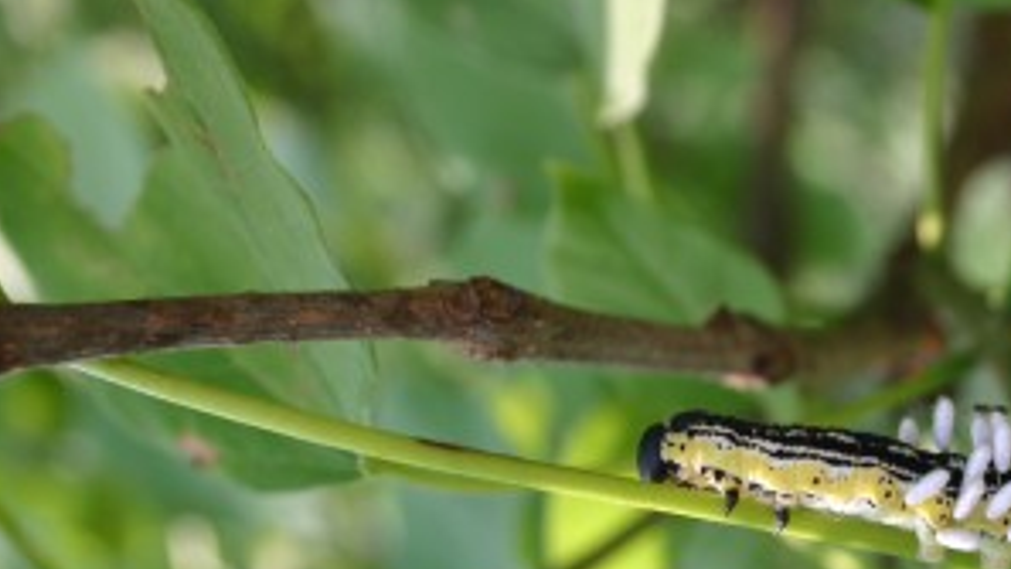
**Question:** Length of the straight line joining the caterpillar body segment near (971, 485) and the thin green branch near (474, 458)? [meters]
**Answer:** 0.046

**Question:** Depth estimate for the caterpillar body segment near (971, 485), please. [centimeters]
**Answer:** 23.4

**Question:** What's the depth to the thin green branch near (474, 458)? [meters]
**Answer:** 0.209

